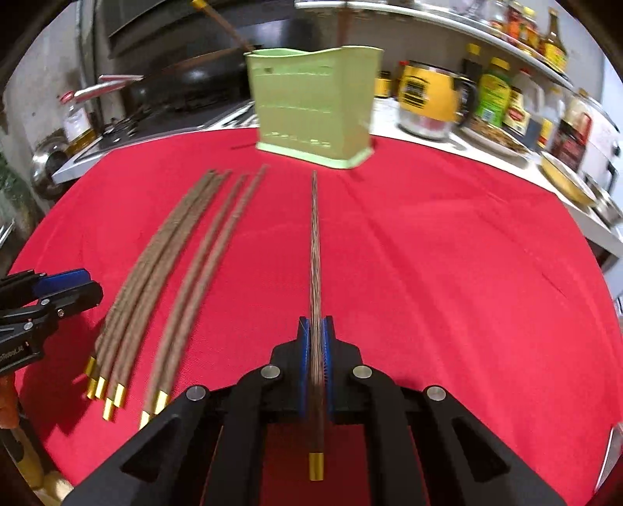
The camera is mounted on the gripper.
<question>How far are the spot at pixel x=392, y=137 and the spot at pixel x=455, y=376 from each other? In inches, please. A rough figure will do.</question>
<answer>Roughly 13 in.</answer>
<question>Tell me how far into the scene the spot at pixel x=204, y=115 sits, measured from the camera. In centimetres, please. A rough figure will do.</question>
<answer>Roughly 43 cm.</answer>
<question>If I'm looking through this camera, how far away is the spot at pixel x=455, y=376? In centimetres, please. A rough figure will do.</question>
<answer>Roughly 11 cm.</answer>
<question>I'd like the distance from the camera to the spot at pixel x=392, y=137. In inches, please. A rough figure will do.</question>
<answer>Roughly 12 in.</answer>
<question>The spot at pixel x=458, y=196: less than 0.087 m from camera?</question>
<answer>Nope.</answer>
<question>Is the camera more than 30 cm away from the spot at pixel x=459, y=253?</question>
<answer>Nope.</answer>
